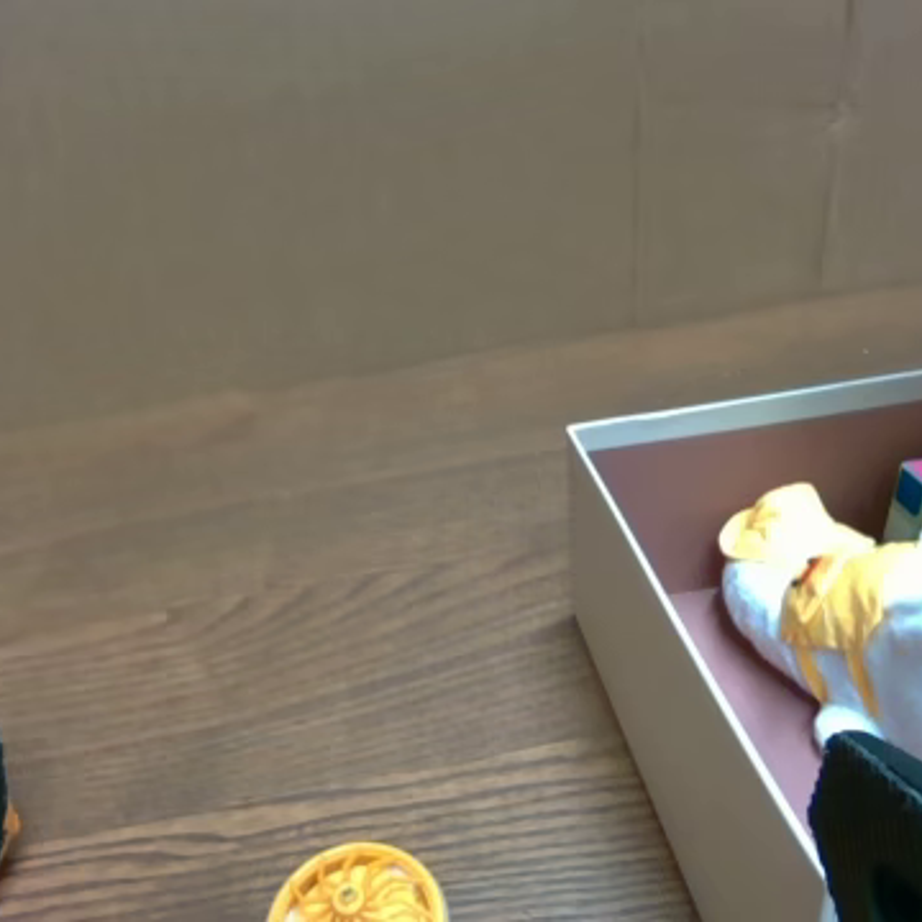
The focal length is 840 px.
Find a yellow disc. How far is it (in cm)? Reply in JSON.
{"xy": [364, 882], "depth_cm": 23.9}
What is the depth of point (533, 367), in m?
0.58
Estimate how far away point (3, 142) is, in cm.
50.9
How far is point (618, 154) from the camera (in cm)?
56.0
